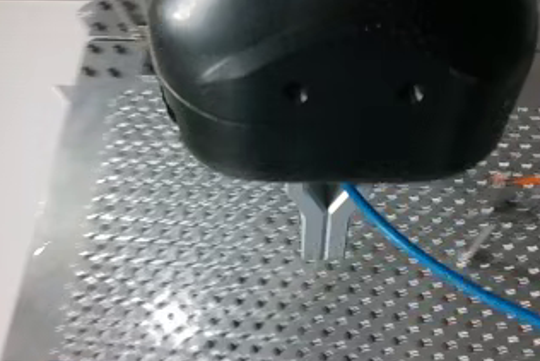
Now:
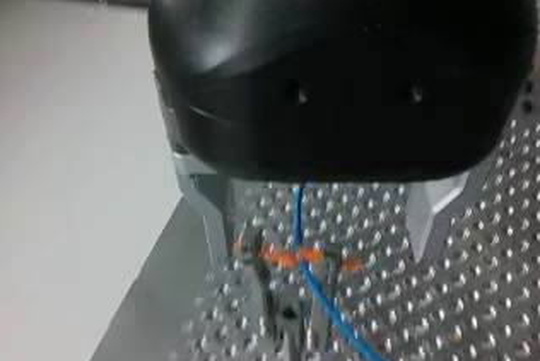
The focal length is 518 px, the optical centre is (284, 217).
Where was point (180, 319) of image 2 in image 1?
[51, 325]
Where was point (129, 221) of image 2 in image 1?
[4, 245]
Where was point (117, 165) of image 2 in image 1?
out of view
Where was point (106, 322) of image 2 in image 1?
[4, 332]
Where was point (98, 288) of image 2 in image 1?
out of view
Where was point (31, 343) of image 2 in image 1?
out of view
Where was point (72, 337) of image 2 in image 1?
out of view
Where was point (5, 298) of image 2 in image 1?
out of view
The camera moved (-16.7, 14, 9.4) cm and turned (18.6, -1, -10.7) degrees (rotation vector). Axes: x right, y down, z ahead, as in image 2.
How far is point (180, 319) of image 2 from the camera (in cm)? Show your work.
In image 1: (51, 325)
Lens distortion: small
Corrected for the turn = (51, 325) rotated by (-18.6, 1, 10.7) degrees = (1, 465)
Parallax in x = 1 − 180 = -179 px
Pixels from centre = 1 − 284 = -283 px
Depth = (focal length × move right − pixels from centre × move ahead) ÷ parallax = (518 × (-16.7) − (-283) × 9.4) ÷ (-179) = (-8650.6 − (-2660.2)) ÷ (-179) = -5990.4 ÷ (-179) = 33.5 cm
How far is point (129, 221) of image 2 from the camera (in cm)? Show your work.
In image 1: (4, 245)
Lens distortion: small
Corrected for the turn = (4, 245) rotated by (-18.6, 1, 10.7) degrees = (-16, 364)
Parallax in x = -16 − 129 = -145 px
Pixels from centre = -16 − 284 = -300 px
Depth = (focal length × move right − pixels from centre × move ahead) ÷ parallax = (518 × (-16.7) − (-300) × 9.4) ÷ (-145) = (-8650.6 − (-2820)) ÷ (-145) = -5830.6 ÷ (-145) = 40.2 cm
